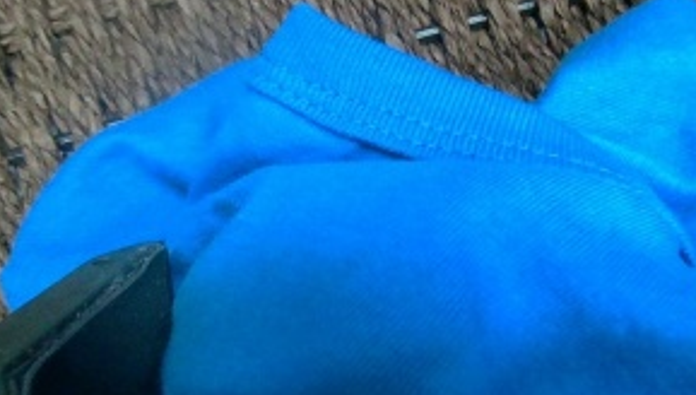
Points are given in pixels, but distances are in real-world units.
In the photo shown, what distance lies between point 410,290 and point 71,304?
4.7 cm

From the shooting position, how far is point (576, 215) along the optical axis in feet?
0.274

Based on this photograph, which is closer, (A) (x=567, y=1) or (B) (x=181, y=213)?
(B) (x=181, y=213)

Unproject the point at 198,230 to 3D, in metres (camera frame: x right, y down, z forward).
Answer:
(-0.027, 0.006, 0.095)

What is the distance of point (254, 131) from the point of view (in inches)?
3.85

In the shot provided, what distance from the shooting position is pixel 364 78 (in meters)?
0.096

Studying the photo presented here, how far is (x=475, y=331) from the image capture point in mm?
79

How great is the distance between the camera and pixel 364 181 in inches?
3.64

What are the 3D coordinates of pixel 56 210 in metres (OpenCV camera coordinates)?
(-0.053, 0.003, 0.098)

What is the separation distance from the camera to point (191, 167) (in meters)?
0.098

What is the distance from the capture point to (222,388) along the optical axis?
0.259ft

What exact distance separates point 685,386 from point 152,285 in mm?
80

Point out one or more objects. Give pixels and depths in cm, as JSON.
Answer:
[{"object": "blue cloth", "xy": [470, 304], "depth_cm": 8.0}]

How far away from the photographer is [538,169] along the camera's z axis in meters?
0.088

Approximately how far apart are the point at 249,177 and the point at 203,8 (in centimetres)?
4.9

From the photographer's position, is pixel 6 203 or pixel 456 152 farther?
pixel 6 203

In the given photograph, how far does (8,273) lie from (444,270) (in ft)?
0.258

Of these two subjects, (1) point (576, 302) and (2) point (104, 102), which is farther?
(2) point (104, 102)
